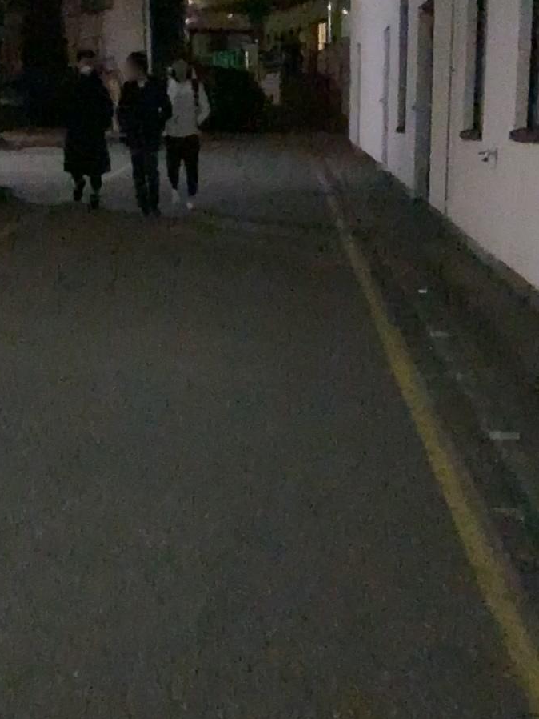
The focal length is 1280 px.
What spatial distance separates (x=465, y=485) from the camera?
15.0 feet

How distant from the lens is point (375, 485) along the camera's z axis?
4.60m

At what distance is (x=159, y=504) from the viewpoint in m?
4.40

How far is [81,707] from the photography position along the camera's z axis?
2.95m

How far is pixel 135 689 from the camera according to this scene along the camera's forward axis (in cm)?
305

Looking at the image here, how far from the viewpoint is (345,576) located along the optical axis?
380 centimetres

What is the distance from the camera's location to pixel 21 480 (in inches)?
183
